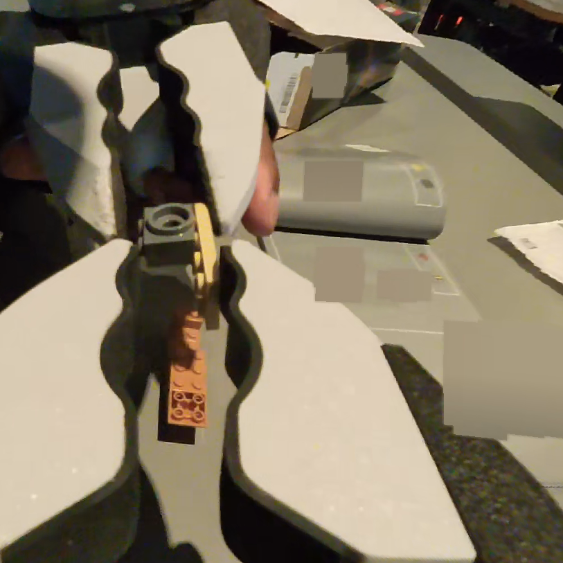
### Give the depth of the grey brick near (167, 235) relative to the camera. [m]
about 0.135 meters

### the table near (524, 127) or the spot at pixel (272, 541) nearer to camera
the spot at pixel (272, 541)

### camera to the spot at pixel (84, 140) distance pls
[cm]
about 14.8 centimeters

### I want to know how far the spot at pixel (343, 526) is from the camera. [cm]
about 6.8 centimeters

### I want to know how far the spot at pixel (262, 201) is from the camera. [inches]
about 7.6 inches

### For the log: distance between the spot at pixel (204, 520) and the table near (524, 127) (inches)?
about 25.1 inches

